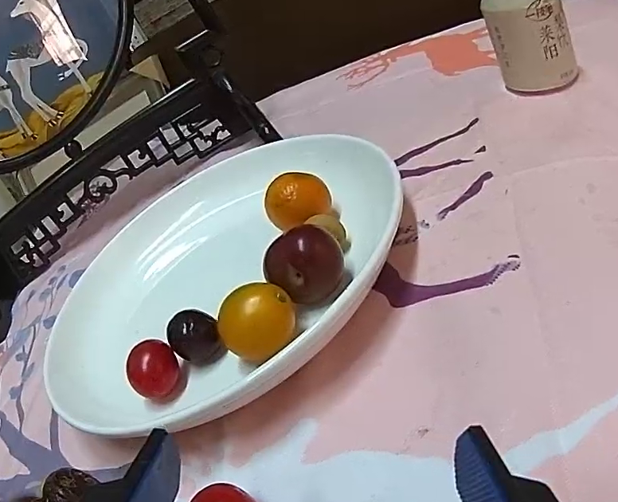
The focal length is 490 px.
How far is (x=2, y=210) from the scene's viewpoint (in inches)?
54.20

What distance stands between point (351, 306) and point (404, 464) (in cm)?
7.5

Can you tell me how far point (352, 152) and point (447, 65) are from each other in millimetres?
216

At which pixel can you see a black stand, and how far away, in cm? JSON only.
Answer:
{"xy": [8, 37], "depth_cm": 40.8}

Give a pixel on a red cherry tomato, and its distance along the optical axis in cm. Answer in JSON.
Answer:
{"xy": [152, 368], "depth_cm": 23.6}

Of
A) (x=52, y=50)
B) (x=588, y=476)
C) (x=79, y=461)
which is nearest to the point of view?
(x=588, y=476)

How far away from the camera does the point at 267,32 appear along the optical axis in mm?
1117

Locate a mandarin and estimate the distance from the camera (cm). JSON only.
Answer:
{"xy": [296, 198], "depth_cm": 29.0}

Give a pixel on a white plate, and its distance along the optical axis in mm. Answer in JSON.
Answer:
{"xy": [135, 284], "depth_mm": 363}

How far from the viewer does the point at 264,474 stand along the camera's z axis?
194mm

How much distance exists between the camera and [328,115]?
0.48m

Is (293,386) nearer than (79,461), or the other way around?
(293,386)

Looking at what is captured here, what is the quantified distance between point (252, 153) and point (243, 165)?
1.2cm

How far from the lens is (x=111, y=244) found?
0.38m

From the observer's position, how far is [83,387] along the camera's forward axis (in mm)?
276

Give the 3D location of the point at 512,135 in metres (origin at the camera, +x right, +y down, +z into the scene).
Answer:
(0.135, -0.081, 0.305)

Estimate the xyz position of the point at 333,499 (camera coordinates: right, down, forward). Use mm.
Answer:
(9, 94, 171)

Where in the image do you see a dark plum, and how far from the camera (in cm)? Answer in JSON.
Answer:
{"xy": [302, 265], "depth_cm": 23.4}

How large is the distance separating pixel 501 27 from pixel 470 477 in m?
0.33

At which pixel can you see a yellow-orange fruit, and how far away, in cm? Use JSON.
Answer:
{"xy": [257, 320], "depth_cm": 21.9}

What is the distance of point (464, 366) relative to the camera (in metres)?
0.19

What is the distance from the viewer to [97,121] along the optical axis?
48.93 inches

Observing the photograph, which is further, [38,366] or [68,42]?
[68,42]
